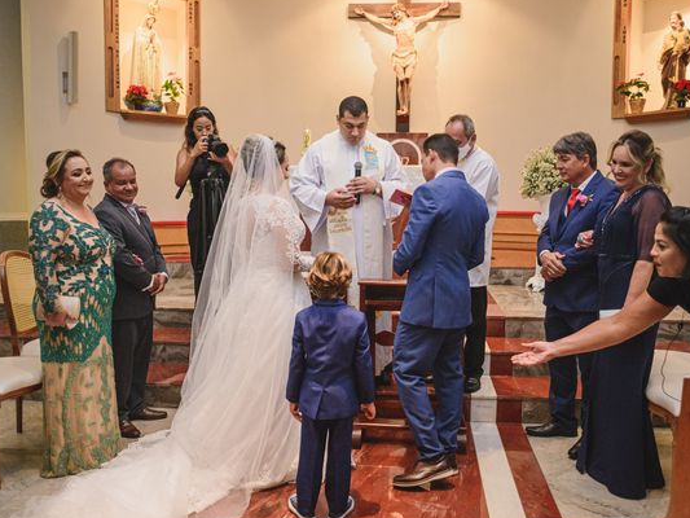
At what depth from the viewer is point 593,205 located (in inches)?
146

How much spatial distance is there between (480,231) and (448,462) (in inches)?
43.7

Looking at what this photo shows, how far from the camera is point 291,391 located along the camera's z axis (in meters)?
3.03

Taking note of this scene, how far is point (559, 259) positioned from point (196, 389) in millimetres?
1948

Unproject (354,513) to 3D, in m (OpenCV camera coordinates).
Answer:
(0.04, 1.09, 3.13)

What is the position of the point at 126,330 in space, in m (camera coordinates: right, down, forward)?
(-1.23, 0.40, 4.12)

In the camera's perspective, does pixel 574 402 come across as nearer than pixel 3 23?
Yes

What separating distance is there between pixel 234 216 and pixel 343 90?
516 centimetres

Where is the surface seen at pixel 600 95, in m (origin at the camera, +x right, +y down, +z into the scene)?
(2.72, -1.75, 7.80)

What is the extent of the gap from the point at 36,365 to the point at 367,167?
85.1 inches

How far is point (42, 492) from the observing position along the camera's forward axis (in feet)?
11.1

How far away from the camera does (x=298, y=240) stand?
3636 millimetres

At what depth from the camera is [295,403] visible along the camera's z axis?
3.06 meters

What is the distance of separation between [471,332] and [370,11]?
16.2ft

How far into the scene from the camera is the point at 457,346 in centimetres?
352

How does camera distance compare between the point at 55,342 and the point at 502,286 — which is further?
the point at 502,286

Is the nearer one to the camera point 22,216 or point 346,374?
point 346,374

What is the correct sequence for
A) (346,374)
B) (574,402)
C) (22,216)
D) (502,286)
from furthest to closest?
(22,216), (502,286), (574,402), (346,374)

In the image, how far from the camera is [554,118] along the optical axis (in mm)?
8049

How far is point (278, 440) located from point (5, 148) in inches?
249

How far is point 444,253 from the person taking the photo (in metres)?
3.38

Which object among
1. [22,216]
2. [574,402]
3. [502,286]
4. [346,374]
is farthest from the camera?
[22,216]

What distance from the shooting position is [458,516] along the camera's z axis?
3120 mm
